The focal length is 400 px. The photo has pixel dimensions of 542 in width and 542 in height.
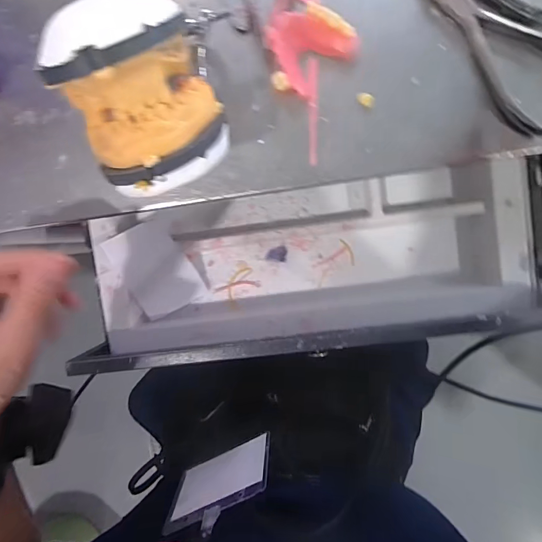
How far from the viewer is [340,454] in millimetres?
405

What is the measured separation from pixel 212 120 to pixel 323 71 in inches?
3.86

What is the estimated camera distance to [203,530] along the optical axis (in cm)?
32.3

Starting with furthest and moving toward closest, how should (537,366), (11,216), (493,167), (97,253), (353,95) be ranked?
(537,366) → (97,253) → (493,167) → (11,216) → (353,95)

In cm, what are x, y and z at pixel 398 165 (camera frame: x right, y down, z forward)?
(8.8, -7.2, 27.2)

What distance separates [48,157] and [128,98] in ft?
0.496

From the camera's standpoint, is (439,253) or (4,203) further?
(439,253)

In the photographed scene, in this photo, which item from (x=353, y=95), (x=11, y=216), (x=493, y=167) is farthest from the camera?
(x=493, y=167)

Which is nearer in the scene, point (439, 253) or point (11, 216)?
point (11, 216)

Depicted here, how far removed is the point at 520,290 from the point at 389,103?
259 millimetres

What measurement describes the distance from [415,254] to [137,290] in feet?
1.019

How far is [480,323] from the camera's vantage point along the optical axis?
361 millimetres

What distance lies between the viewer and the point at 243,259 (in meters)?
0.461

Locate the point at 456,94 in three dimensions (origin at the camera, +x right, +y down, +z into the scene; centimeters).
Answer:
(12.3, -11.6, 26.0)

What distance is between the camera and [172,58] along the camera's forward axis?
0.182 metres

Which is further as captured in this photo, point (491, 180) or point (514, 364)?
point (514, 364)

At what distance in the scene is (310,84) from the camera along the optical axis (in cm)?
26.3

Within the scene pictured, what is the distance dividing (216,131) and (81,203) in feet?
0.444

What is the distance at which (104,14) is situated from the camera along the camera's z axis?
0.181 m

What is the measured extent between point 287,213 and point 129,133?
10.83 inches

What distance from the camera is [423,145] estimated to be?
268mm

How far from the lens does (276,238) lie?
0.431 metres

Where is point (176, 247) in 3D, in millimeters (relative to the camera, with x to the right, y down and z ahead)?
(-105, -26, 445)
